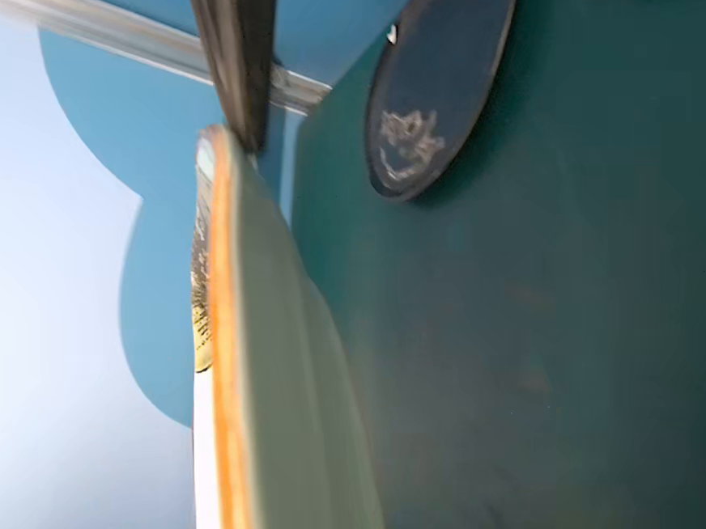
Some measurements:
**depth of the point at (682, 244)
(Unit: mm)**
Depth: 253 mm.

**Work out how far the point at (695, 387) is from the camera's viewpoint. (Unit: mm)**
The camera is 237 mm from the point at (695, 387).

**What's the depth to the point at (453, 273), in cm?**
38.7 cm, roughly.

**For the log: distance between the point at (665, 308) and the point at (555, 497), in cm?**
Straight line: 10.7 cm.

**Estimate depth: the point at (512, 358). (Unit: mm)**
Somewhere near 329 mm.

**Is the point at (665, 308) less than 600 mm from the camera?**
yes

